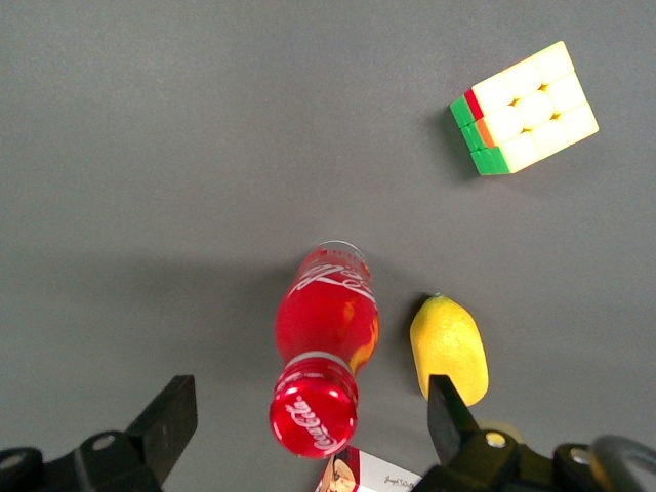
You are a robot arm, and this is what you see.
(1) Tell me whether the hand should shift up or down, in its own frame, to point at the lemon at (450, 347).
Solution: down
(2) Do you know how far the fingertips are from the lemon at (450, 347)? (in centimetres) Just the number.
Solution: 14.0
